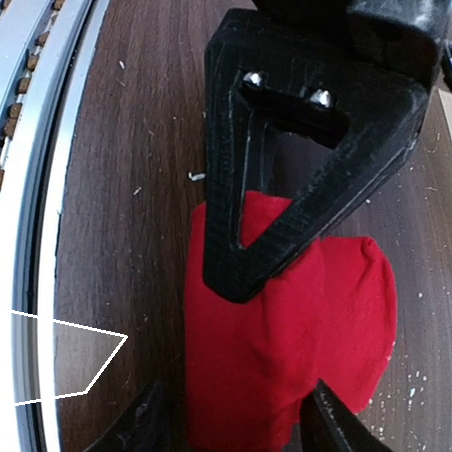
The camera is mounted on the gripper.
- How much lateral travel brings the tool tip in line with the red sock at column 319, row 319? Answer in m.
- Roughly 0.024 m right for the red sock at column 319, row 319.
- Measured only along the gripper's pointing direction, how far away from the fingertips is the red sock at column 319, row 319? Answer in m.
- Roughly 0.007 m ahead of the tips.
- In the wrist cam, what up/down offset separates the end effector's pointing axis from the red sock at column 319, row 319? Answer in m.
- Around 0.026 m up, I think.
